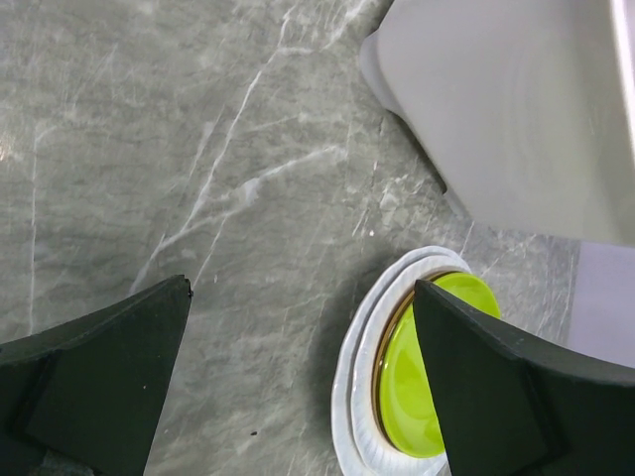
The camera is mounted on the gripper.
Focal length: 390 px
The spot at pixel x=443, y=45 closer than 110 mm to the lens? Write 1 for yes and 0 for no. 0
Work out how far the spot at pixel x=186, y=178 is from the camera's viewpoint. approx. 218 mm
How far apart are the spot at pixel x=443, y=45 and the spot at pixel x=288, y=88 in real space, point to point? approx. 101 mm
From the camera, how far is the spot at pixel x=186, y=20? approx. 211 mm
